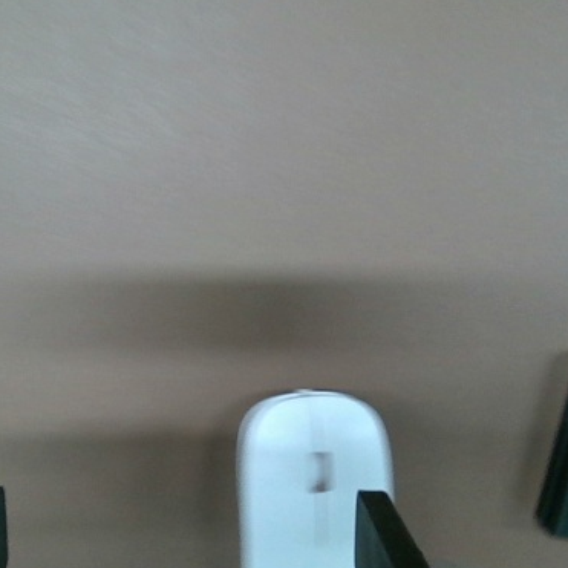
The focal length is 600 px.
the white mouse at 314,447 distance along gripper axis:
71 millimeters.
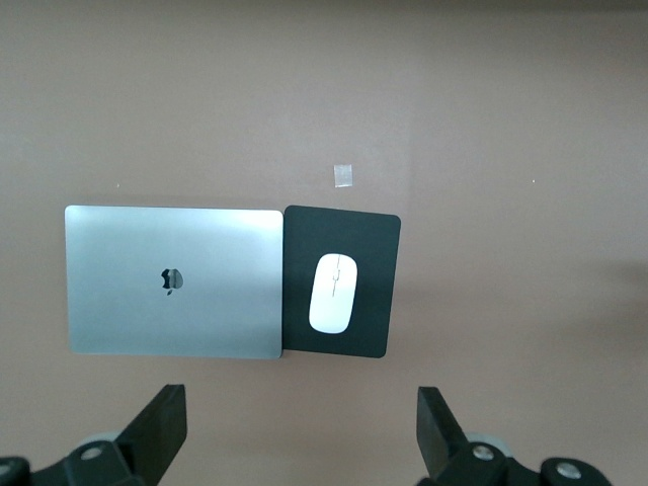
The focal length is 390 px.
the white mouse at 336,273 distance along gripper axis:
375 millimeters.
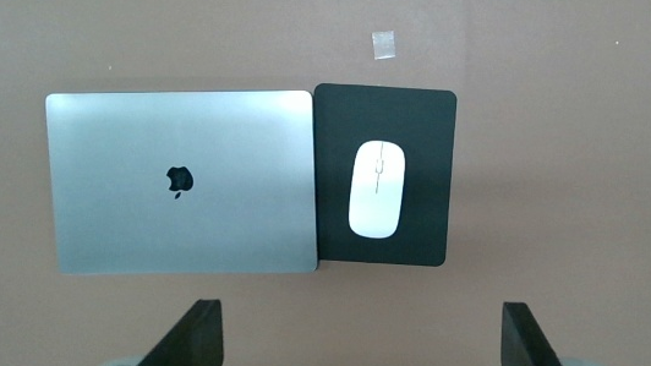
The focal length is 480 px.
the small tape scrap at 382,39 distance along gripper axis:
381 millimeters.
